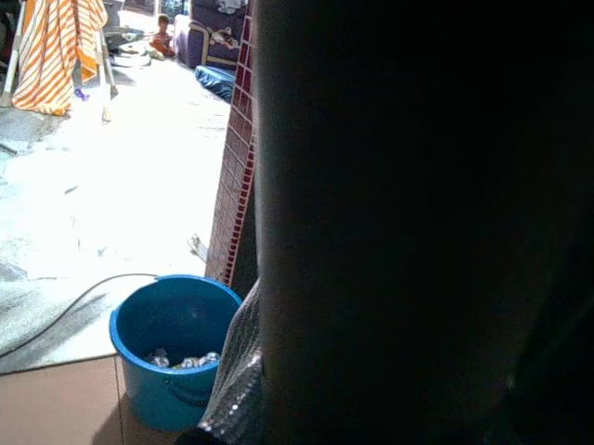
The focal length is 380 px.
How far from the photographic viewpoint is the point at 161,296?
85.3cm

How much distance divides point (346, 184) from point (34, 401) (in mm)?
1022

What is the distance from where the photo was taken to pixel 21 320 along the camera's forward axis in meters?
0.949

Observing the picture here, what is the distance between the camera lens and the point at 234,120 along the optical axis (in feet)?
2.879

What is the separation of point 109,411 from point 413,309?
0.971 m

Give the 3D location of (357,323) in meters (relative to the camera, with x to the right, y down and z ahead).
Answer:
(0.009, 0.016, 0.057)

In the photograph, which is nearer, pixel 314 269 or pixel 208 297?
pixel 314 269

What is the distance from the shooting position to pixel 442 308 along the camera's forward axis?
5.2 centimetres

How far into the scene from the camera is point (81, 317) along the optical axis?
39.17 inches

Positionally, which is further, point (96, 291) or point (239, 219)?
point (96, 291)

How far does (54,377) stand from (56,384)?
18 millimetres

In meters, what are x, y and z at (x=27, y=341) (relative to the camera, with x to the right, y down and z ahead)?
(-0.651, 0.299, 0.907)

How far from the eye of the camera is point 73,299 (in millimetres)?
1038

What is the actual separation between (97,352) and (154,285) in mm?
268

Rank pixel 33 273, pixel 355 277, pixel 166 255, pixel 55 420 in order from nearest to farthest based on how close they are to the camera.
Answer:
pixel 355 277 → pixel 55 420 → pixel 33 273 → pixel 166 255

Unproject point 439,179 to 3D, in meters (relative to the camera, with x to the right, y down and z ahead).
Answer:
(0.018, -0.005, 0.047)

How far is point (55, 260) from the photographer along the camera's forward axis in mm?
1149

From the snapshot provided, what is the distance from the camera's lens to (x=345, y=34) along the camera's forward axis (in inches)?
1.76

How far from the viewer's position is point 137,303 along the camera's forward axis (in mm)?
809

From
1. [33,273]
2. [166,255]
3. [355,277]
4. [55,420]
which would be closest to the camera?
[355,277]

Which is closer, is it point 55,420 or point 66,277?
point 55,420

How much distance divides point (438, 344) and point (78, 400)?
0.996 m
